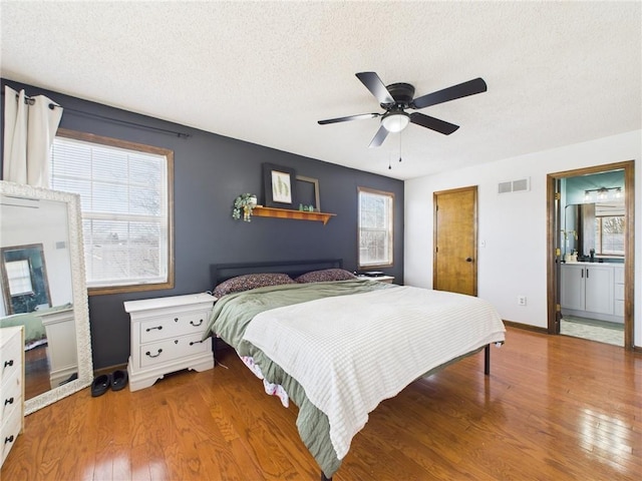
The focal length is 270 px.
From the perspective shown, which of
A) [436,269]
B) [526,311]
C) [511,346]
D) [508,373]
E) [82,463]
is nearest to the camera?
[82,463]

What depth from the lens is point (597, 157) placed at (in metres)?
3.38

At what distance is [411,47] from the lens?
69.6 inches

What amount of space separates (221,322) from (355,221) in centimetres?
290

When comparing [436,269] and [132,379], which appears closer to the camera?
[132,379]

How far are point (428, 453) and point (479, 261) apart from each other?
3539mm

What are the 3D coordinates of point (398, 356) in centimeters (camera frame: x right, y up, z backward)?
(46, -69, -164)

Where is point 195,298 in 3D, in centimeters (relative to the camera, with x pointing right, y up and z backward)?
(-130, -59, -283)

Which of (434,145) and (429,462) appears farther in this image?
(434,145)

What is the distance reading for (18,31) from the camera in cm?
168

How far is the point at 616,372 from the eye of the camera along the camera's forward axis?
103 inches

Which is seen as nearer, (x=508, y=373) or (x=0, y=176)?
(x=0, y=176)

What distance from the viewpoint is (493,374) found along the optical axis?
2592 millimetres

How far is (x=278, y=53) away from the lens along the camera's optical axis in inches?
72.7

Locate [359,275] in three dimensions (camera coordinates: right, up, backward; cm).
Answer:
(66, -59, -469)

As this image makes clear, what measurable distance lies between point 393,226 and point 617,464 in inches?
162

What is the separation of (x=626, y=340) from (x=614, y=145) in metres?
2.28

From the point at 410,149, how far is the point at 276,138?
1.79m

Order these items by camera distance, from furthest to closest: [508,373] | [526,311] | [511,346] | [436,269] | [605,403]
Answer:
[436,269], [526,311], [511,346], [508,373], [605,403]

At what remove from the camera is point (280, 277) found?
3393 millimetres

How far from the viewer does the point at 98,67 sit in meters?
2.02

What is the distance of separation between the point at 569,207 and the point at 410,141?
3810mm

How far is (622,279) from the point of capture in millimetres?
4059
